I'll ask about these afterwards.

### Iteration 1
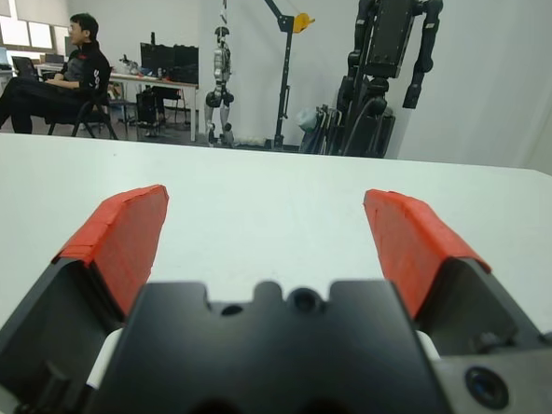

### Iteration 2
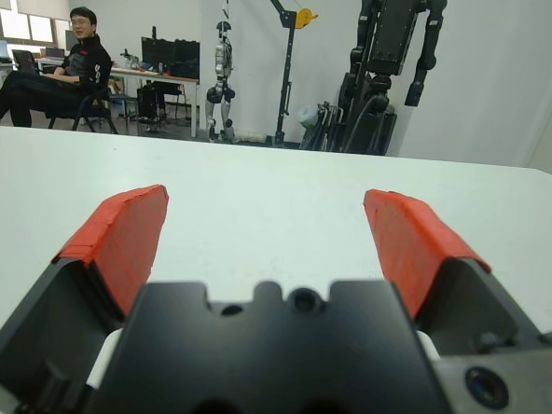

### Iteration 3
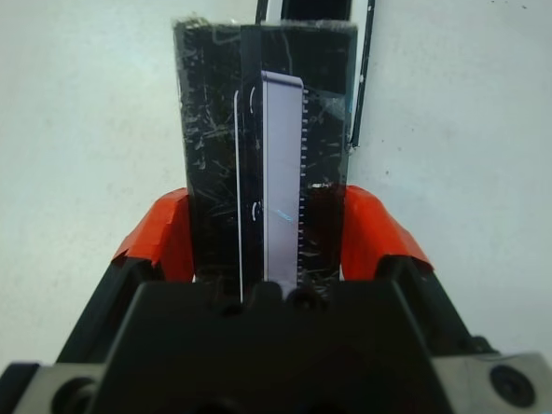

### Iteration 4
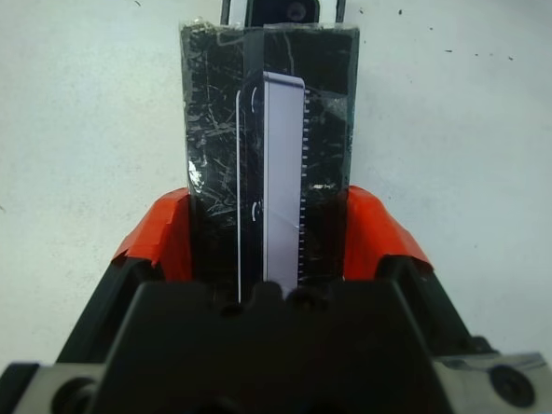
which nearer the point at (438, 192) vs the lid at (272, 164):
The lid at (272, 164).
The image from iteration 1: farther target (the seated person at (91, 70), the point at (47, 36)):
The point at (47, 36).
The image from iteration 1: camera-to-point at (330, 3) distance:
2.83m.
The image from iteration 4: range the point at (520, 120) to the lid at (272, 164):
0.16m.
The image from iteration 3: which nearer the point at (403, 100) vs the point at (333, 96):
The point at (333, 96).
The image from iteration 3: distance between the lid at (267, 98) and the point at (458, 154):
0.12m.
